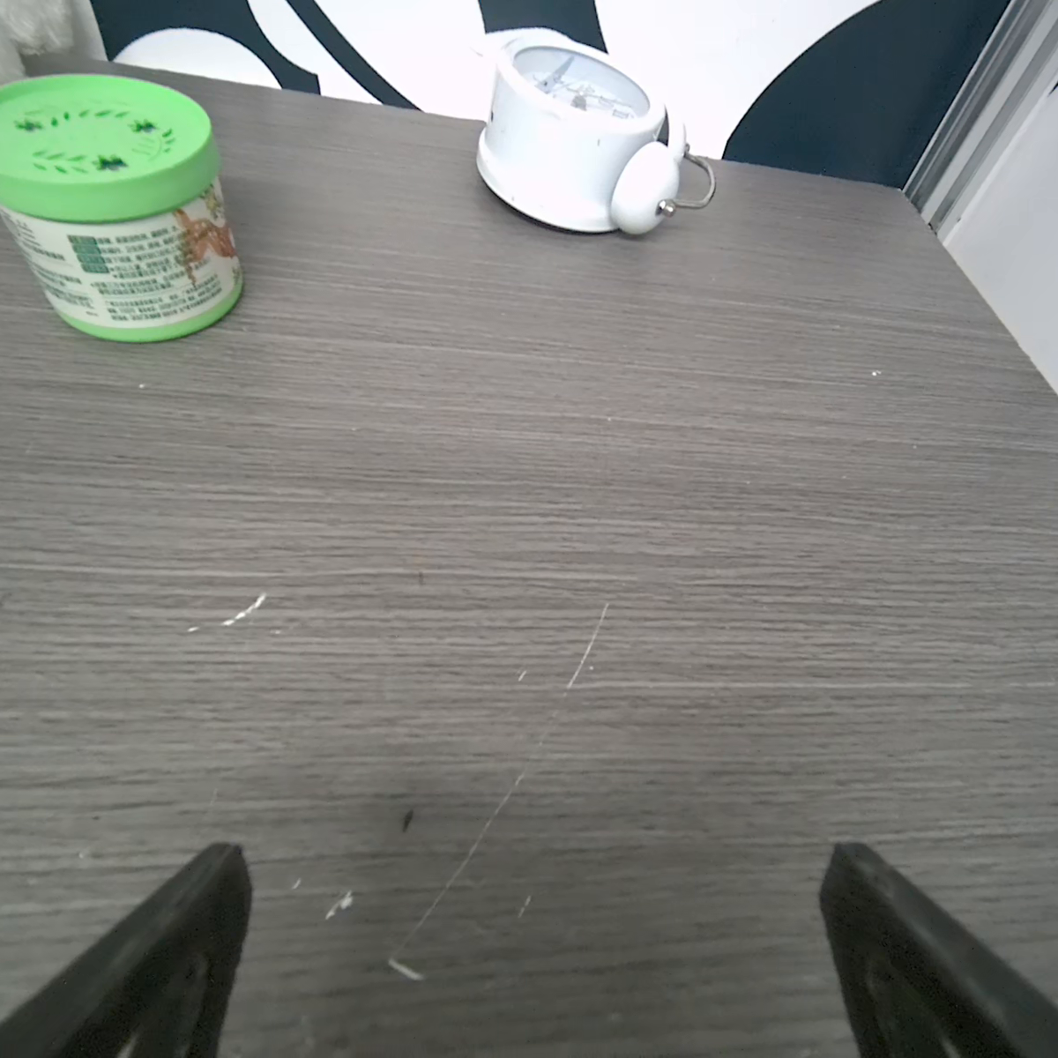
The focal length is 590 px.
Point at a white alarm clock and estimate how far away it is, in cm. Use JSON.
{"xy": [578, 152], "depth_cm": 27.7}
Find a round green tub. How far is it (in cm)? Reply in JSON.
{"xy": [97, 212], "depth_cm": 17.2}
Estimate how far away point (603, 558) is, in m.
0.187
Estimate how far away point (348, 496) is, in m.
0.184
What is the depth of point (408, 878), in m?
0.129
